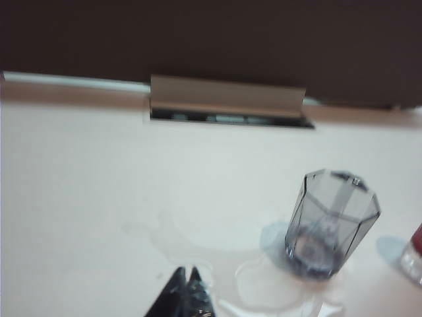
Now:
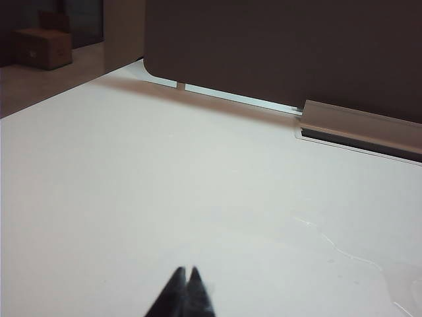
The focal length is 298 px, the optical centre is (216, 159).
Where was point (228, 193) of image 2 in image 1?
[44, 221]
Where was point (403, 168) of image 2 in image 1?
[249, 137]
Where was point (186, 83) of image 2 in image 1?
[6, 70]
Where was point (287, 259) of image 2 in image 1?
[107, 291]
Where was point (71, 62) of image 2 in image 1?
out of view
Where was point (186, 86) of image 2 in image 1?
[6, 74]
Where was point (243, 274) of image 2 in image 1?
out of view
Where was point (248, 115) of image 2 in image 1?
[88, 101]
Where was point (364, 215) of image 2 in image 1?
[204, 203]
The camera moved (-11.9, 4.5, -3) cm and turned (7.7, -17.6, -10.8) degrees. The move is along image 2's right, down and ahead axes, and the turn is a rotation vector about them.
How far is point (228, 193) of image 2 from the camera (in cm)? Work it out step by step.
Same point in image 1: (44, 221)
Lens distortion: small
With the camera's turn undone = (44, 221) rotated by (-7.7, 17.6, 10.8) degrees = (136, 231)
Shift in x = 136 − 228 = -92 px
Pixels from centre = 136 − 216 = -80 px
Depth = (focal length × move right − pixels from centre × move ahead) / shift = (298 × (-11.9) − (-80) × (-3)) / (-92) = (-3546.2 − 240) / (-92) = -3786.2 / (-92) = 41.2 cm
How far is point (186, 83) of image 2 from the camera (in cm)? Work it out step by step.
Same point in image 1: (6, 70)
Lens distortion: small
With the camera's turn undone = (6, 70) rotated by (-7.7, 17.6, 10.8) degrees = (138, 98)
Shift in x = 138 − 186 = -48 px
Pixels from centre = 138 − 216 = -78 px
Depth = (focal length × move right − pixels from centre × move ahead) / shift = (298 × (-11.9) − (-78) × (-3)) / (-48) = (-3546.2 − 234) / (-48) = -3780.2 / (-48) = 78.8 cm
